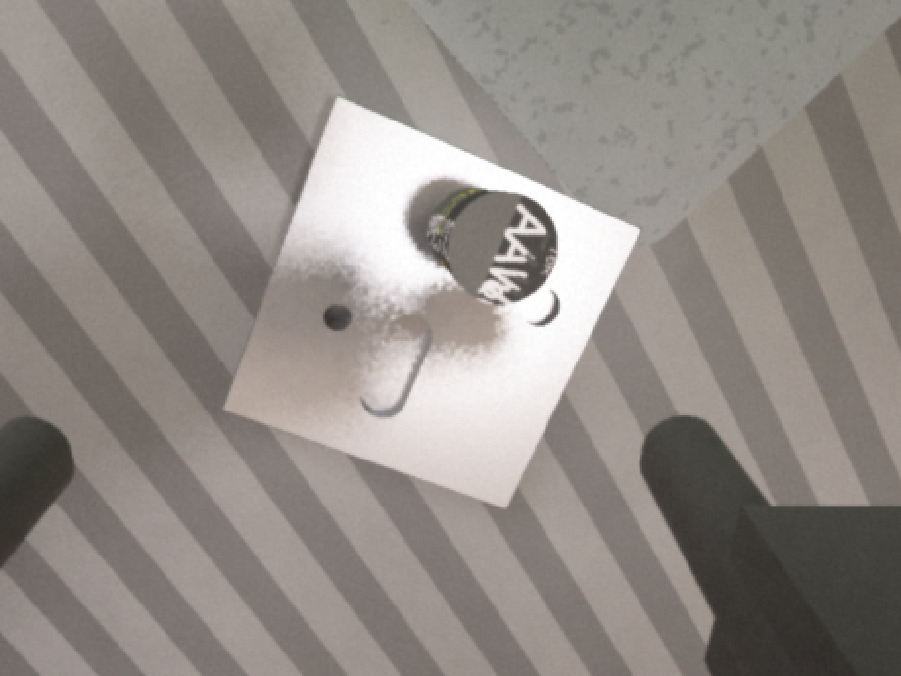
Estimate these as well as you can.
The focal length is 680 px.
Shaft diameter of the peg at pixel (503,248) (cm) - 2 cm
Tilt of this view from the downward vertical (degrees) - 15°
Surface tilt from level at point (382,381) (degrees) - 0°
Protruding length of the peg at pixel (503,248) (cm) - 4 cm
